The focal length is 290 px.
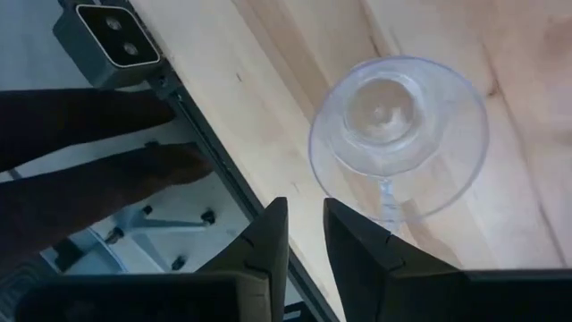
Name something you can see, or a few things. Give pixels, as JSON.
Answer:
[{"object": "glass cup", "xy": [399, 134]}]

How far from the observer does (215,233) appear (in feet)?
4.517

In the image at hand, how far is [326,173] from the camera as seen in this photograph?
0.222 m

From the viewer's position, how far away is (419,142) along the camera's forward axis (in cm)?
19.7

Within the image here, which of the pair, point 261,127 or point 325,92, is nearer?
point 325,92

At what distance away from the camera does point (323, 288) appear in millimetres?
262

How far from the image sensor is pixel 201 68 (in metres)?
0.216

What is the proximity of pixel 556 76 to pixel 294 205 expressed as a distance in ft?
0.610

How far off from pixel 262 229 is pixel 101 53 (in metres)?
0.165

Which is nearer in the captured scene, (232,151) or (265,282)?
(265,282)

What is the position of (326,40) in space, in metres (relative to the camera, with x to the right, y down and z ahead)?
(0.027, -0.078, 0.188)

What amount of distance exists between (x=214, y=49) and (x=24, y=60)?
65.07 inches

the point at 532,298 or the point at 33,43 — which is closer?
the point at 532,298

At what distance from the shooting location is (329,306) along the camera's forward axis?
268 millimetres

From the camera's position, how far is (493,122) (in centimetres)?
18.1

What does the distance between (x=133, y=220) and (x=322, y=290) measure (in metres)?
1.214

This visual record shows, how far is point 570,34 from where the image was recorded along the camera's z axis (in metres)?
0.157

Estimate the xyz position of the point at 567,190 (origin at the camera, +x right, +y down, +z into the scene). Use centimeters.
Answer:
(18.2, 1.8, 18.5)
